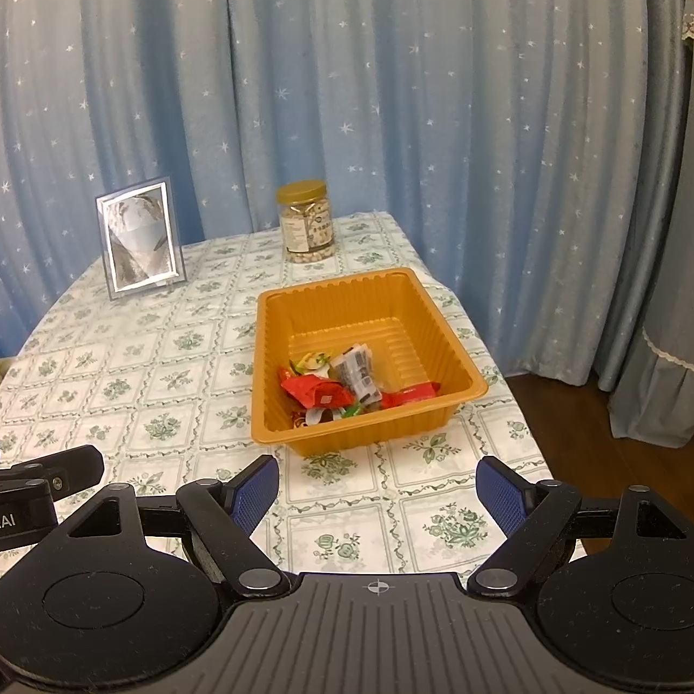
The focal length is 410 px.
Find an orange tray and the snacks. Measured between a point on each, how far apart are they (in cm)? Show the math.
Orange tray: pixel (271, 370), depth ≈ 42.3 cm
Snacks: pixel (347, 378), depth ≈ 44.1 cm
Gap in the image plane ≈ 8.1 cm
Depth gap = 44.1 − 42.3 = 1.8 cm
Total distance = √(gap in the image plane² + depth gap²) = √(8.1² + 1.8²) = 8.3 cm
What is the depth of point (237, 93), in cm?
71.8
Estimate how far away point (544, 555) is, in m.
0.062
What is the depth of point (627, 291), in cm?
119.2
